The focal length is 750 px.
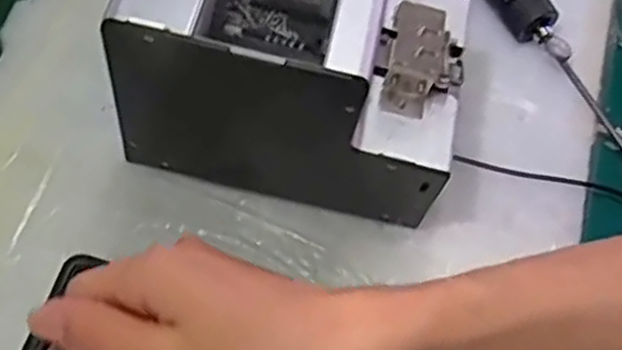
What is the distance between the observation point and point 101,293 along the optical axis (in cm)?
29.9

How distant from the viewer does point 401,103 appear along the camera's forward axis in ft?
1.34

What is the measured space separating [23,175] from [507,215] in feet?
0.97

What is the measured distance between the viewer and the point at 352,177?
0.42m

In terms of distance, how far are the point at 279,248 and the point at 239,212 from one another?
33mm

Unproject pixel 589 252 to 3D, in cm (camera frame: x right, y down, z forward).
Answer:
(13.1, 3.6, 35.5)

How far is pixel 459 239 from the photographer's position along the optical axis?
45.6 centimetres

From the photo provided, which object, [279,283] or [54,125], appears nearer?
[279,283]

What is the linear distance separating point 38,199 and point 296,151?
159 millimetres

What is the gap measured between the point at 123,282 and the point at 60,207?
163 millimetres

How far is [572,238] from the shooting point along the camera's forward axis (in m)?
0.46

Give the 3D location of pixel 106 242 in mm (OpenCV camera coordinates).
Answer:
(-118, 38, 436)

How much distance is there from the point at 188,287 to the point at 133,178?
174mm

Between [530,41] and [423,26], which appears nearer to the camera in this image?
[423,26]

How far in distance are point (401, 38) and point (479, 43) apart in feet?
0.46

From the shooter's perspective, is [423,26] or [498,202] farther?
[498,202]

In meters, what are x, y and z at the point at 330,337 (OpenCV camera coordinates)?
(0.007, 0.062, 0.288)

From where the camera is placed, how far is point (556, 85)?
0.51 meters

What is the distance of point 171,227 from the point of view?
44.1 cm

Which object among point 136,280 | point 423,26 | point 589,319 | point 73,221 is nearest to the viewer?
point 136,280

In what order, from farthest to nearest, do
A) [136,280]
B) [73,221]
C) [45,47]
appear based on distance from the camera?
[45,47], [73,221], [136,280]

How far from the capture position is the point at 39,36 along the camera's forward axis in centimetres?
49.5

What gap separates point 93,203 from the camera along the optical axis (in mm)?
443
